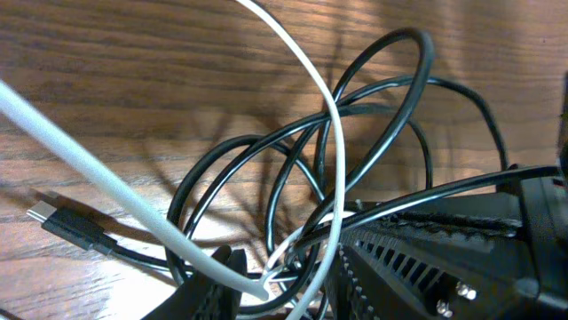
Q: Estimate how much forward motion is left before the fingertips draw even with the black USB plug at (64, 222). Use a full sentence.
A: Along the tool axis, the black USB plug at (64, 222) sits beyond the tool tip by 17 mm.
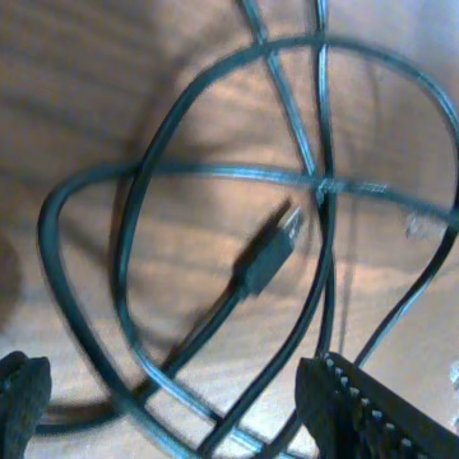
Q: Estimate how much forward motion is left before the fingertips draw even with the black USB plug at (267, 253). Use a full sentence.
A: Along the tool axis, the black USB plug at (267, 253) sits beyond the tool tip by 74 mm.
